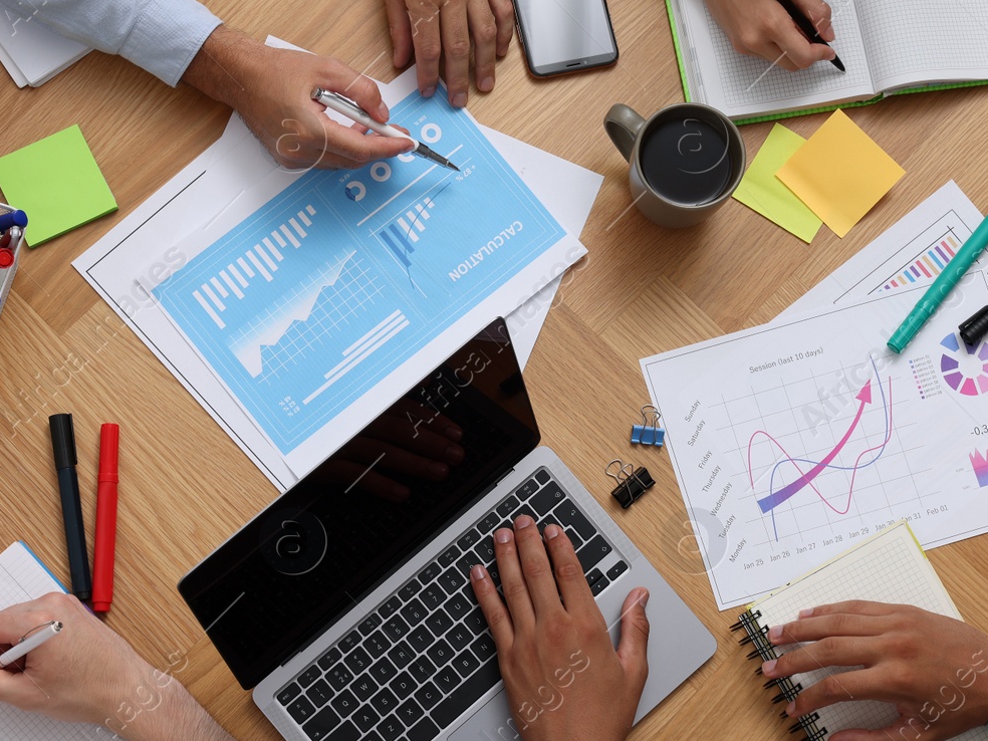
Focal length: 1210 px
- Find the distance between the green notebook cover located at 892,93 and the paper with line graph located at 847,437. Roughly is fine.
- Approximately 10 inches.
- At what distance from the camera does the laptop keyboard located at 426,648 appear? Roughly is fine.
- Approximately 31 inches.
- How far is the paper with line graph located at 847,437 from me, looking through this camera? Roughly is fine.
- Approximately 33 inches.
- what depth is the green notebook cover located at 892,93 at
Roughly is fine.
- Approximately 34 inches.
